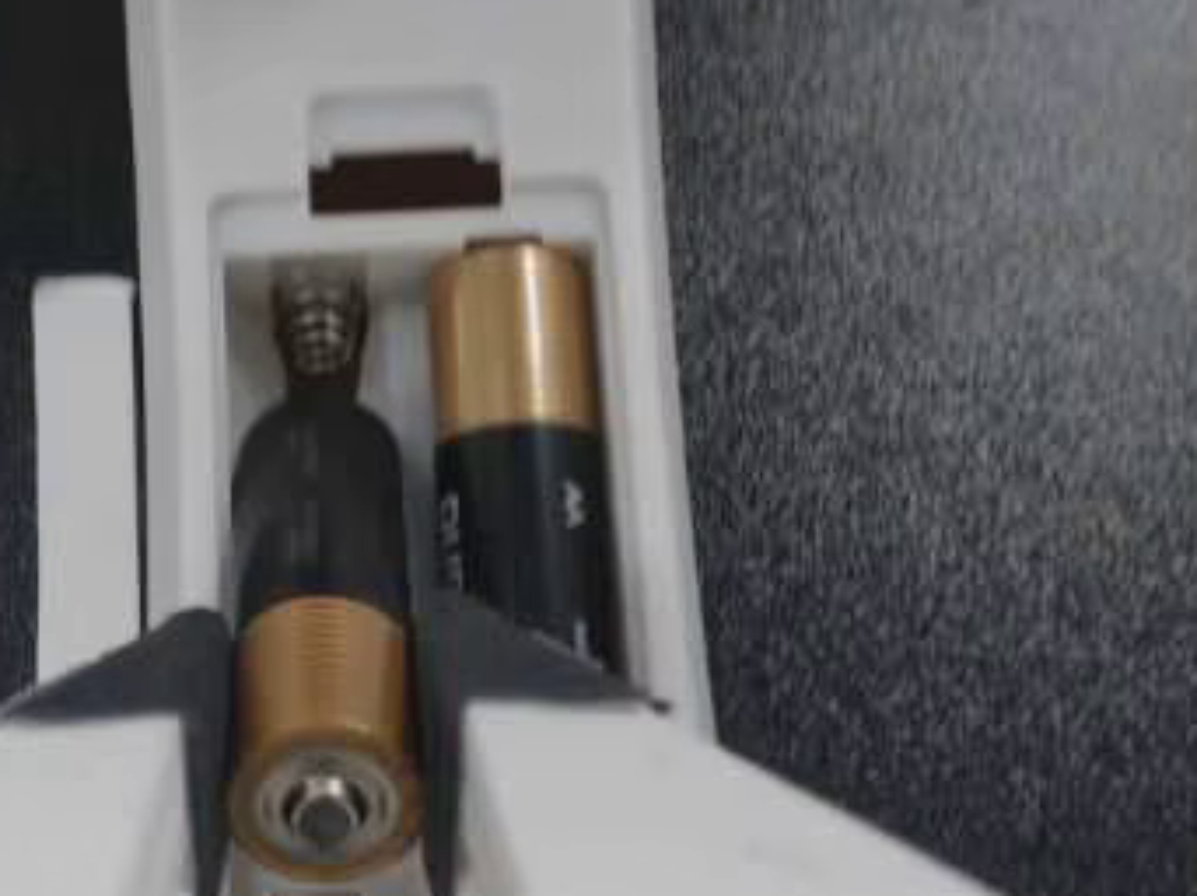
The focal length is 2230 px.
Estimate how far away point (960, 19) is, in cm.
21.2
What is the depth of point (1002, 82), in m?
0.210
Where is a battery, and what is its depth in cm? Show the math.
Position in the image: (526, 544)
Edge pixels: (434, 467), (604, 451)
Apparent size = √((604 − 434)² + (467 − 451)²) = 171 px
Real size ≈ 1.4 cm
Depth = focal length × real size ÷ apparent size = 2230 × 1.4 ÷ 171 = 18.3 cm
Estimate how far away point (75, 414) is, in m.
0.202
